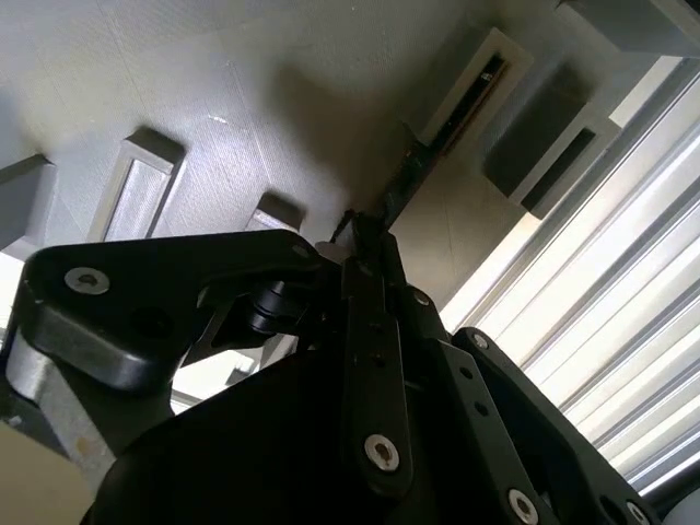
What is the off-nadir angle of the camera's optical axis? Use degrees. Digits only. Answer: 29
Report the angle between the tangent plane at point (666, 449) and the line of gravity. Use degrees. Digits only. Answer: 89
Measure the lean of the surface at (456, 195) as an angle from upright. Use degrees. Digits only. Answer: 90
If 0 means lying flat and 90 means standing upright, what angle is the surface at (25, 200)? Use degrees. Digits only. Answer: 86
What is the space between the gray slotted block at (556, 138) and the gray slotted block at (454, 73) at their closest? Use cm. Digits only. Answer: 1.9
